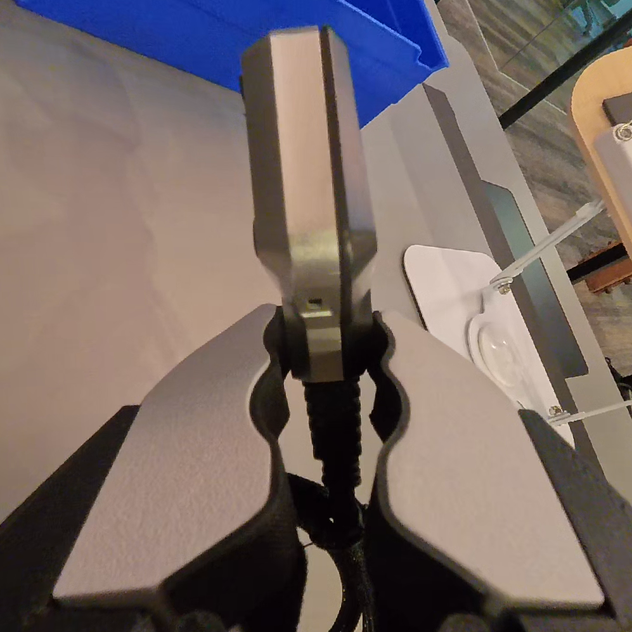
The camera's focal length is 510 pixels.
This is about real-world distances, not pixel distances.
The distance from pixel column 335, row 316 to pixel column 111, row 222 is 22.3 centimetres.
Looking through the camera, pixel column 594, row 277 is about 267.7 centimetres away.
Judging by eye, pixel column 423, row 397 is 9.3 centimetres from the camera.
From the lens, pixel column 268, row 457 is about 8.0 centimetres away.
